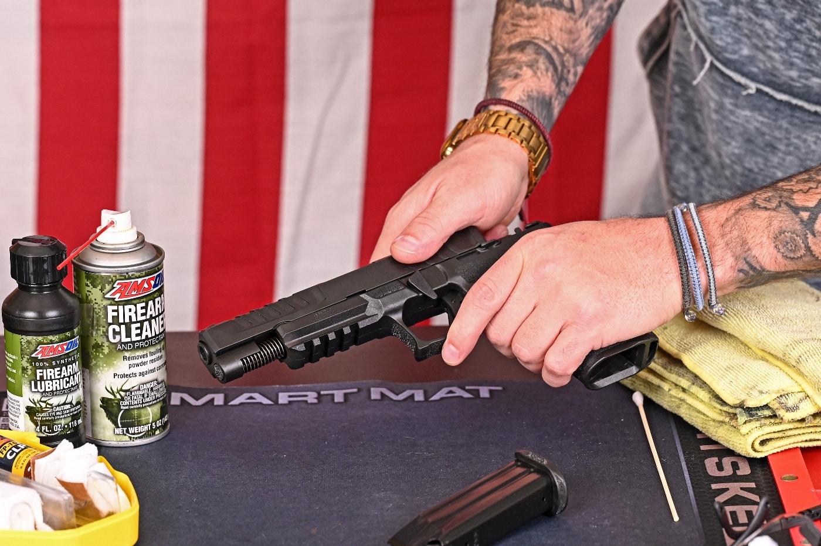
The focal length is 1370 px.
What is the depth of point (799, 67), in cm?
81.0
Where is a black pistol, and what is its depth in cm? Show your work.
Pixel: (384, 314)
Opposite edges: (200, 333), (650, 333)
Apparent size = 650 - 200 = 450 px
Actual size ≈ 22.4 cm
Distance from the camera = focal length × actual size / apparent size = 1370 × 22.4 / 450 = 68.2 cm
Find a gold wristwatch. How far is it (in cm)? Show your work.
Pixel: (506, 129)
Opposite edges: (457, 123), (549, 153)
Apparent size = √((549 - 457)² + (153 - 123)²) = 97 px
Actual size ≈ 5.8 cm
Distance from the camera = focal length × actual size / apparent size = 1370 × 5.8 / 97 = 81.9 cm
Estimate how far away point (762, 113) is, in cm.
83.8
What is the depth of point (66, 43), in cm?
109.2
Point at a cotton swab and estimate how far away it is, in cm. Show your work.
Pixel: (652, 448)
Opposite edges: (636, 391), (675, 521)
Apparent size = √((675 - 636)² + (521 - 391)²) = 136 px
Actual size ≈ 7.2 cm
Distance from the camera = focal length × actual size / apparent size = 1370 × 7.2 / 136 = 72.5 cm
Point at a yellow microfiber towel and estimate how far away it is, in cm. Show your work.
Pixel: (734, 369)
Opposite edges: (658, 328), (813, 413)
Apparent size = √((813 - 658)² + (413 - 328)²) = 177 px
Actual size ≈ 8.9 cm
Distance from the camera = focal length × actual size / apparent size = 1370 × 8.9 / 177 = 68.9 cm
